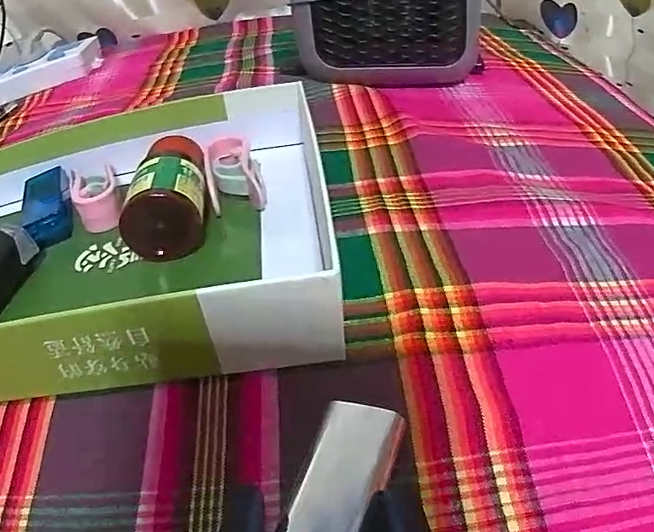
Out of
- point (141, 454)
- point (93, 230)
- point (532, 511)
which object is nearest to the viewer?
point (532, 511)

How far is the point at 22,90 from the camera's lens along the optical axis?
437 mm

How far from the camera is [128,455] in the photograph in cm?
13.7

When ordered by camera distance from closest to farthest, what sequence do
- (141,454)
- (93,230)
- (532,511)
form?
(532,511) < (141,454) < (93,230)

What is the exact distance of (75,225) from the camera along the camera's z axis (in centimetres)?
22.9

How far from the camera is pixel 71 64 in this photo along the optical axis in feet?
1.428

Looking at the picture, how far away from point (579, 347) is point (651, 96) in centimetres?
60.9

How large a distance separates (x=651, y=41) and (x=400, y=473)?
2.174 ft

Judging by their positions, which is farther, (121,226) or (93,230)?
(93,230)

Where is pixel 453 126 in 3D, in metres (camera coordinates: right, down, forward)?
(0.069, -0.079, 0.279)

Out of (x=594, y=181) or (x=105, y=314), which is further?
(x=594, y=181)

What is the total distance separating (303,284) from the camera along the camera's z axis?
13.6cm

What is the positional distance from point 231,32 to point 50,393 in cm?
44.8

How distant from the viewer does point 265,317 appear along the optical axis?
14.1 cm

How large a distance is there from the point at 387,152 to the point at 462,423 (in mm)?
156

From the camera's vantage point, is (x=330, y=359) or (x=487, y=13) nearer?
(x=330, y=359)

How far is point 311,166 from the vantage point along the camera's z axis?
8.64 inches

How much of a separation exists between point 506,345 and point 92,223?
6.99 inches

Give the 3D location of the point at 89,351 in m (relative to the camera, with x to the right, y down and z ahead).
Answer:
(-0.069, 0.023, 0.141)

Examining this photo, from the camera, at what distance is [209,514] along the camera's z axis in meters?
0.122

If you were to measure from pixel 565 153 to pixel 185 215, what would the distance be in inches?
7.70

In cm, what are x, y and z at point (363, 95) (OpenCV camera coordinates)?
(2.2, -10.6, 31.2)

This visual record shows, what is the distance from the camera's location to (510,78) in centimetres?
35.1
